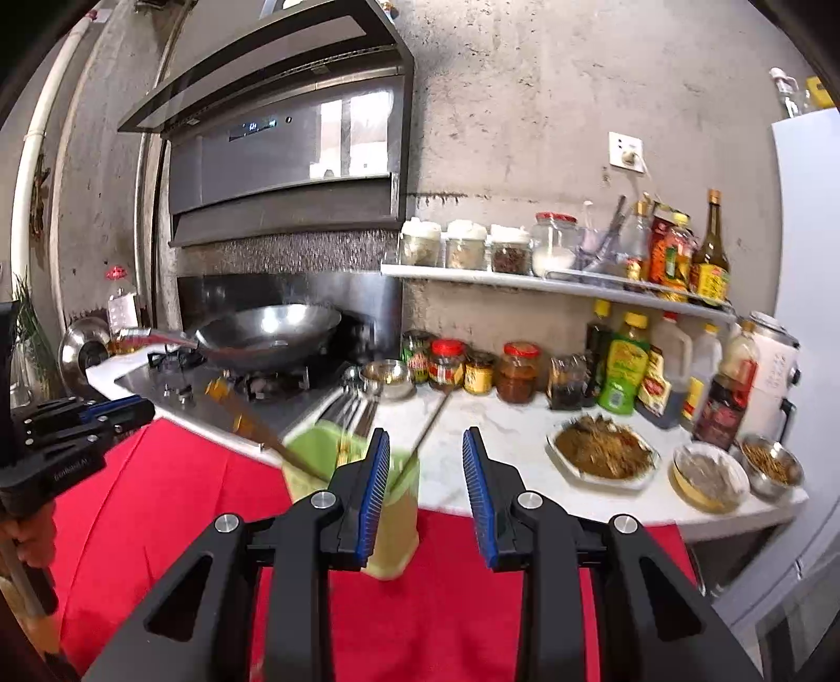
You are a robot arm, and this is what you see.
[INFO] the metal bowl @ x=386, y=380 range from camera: 718 mm.
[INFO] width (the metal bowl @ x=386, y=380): 107 mm.
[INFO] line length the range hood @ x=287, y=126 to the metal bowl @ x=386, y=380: 715 mm.
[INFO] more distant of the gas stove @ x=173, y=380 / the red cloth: The gas stove.
